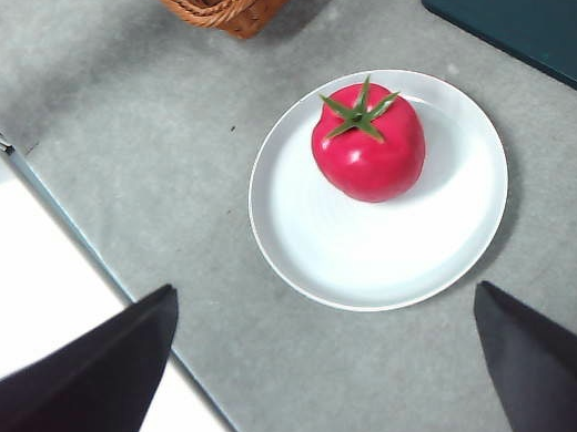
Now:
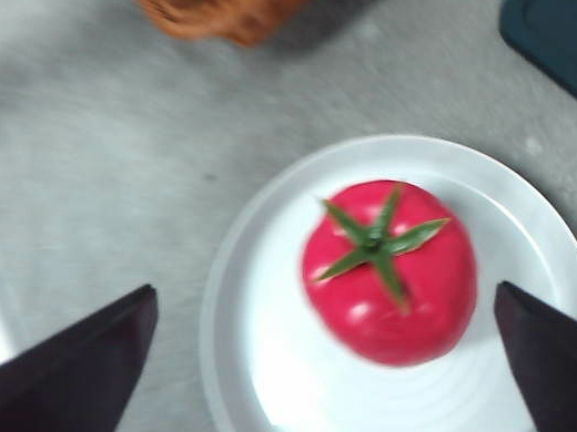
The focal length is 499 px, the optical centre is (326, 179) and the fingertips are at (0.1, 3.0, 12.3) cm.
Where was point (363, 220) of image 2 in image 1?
[348, 105]
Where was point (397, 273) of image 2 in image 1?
[374, 127]
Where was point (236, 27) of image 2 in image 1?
[241, 19]
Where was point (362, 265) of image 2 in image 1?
[352, 128]
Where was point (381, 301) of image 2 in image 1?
[366, 145]
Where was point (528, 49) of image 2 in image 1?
[441, 9]
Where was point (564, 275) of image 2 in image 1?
[480, 136]
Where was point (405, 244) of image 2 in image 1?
[377, 112]
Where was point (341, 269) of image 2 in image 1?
[338, 132]
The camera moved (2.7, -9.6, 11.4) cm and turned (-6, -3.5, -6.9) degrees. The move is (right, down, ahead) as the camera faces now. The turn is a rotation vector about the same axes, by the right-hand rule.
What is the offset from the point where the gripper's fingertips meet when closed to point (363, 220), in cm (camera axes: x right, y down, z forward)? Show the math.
Same point in image 1: (348, 105)
Lens distortion: small
With the camera's turn undone = (348, 105) rotated by (6, 3.5, 6.9) degrees = (392, 55)
Disparity in y = 55 - 220 = -165 px
Pixels from centre = 55 - 179 = -124 px
Depth = (focal length * move down - pixels from centre * move ahead) / disparity = (499 * (-9.6) - (-124) * 11.4) / (-165) = (-4790.4 - (-1413.6)) / (-165) = -3376.8 / (-165) = 20.5 cm
Right of the camera = (x - centre x) * depth / focal length = (363 - 326) * 20.5 / 499 = 1.5 cm
Down from the camera = (y - centre y) * depth / focal length = (220 - 179) * 20.5 / 499 = 1.7 cm
Offset = (right, down, depth) - fingertips = (1.5, 1.7, 20.5) - (0.1, 3.0, 12.3) = (1.4, -1.3, 8.2) cm
Would closing now pinch that exact spot? no
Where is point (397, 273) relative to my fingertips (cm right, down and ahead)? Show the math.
Same point in image 1: (374, 127)
Lens distortion: small
With the camera's turn undone = (374, 127) rotated by (6, 3.5, 6.9) degrees = (415, 81)
Disparity in y = 81 - 273 = -192 px
Pixels from centre = 81 - 179 = -98 px
Depth = (focal length * move down - pixels from centre * move ahead) / disparity = (499 * (-9.6) - (-98) * 11.4) / (-192) = (-4790.4 - (-1117.2)) / (-192) = -3673.2 / (-192) = 19.1 cm
Right of the camera = (x - centre x) * depth / focal length = (397 - 326) * 19.1 / 499 = 2.7 cm
Down from the camera = (y - centre y) * depth / focal length = (273 - 179) * 19.1 / 499 = 3.6 cm
Offset = (right, down, depth) - fingertips = (2.7, 3.6, 19.1) - (0.1, 3.0, 12.3) = (2.6, 0.6, 6.8) cm
Would closing now pinch that exact spot? no
